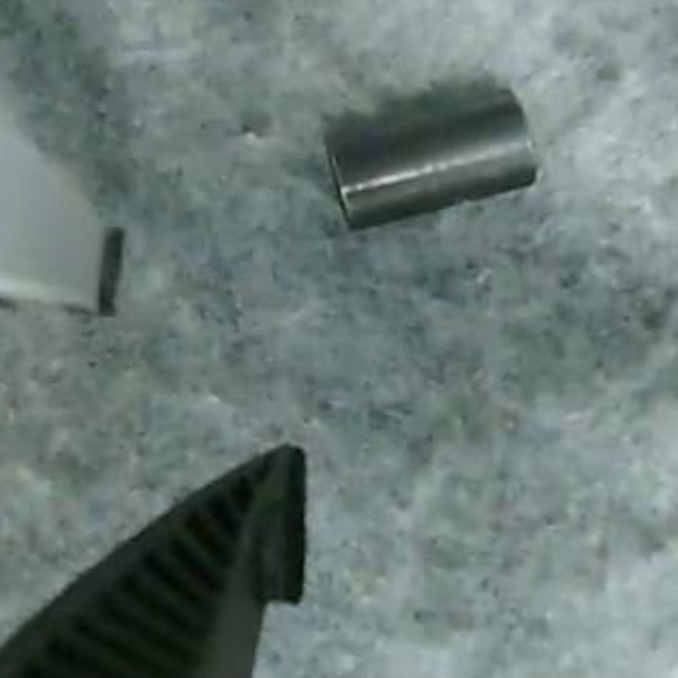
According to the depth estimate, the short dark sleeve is 16 cm from the camera.
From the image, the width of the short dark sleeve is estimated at 3 cm.
